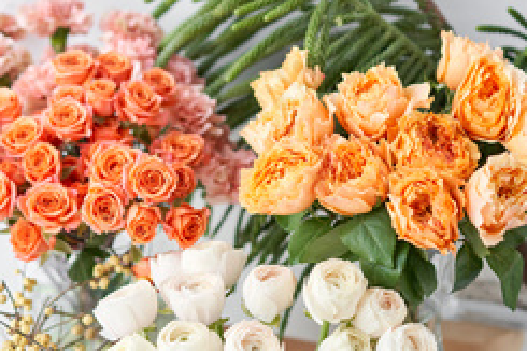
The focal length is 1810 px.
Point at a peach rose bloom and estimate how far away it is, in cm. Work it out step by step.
Position in the image: (375, 102)
Edge pixels: (330, 108), (429, 91)
Size in the image = √((429 - 330)² + (108 - 91)²) = 100 px
Physical size ≈ 8.3 cm
Distance from the camera = focal length · physical size / size in the image = 1810 · 8.3 / 100 = 150.2 cm
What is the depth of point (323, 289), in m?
1.47
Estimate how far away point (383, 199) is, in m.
1.50
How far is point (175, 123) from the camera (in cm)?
176.8
